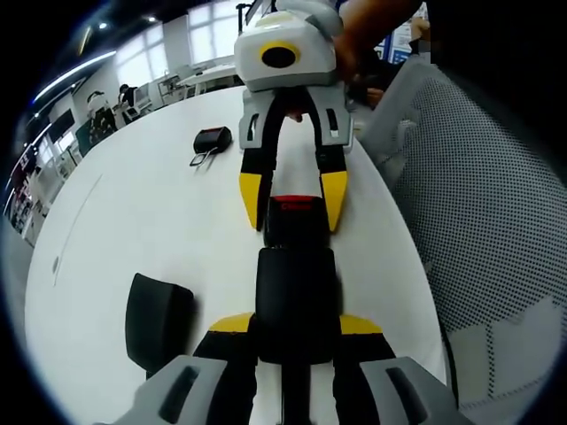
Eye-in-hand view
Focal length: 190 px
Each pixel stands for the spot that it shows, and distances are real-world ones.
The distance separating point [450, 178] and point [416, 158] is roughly 5.4 centimeters.
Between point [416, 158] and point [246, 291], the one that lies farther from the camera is point [416, 158].
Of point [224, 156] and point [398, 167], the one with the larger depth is point [224, 156].
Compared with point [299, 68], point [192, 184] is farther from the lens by 9.6 centimeters.
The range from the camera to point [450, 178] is 13.4 centimeters.
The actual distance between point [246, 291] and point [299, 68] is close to 18.4 centimeters.
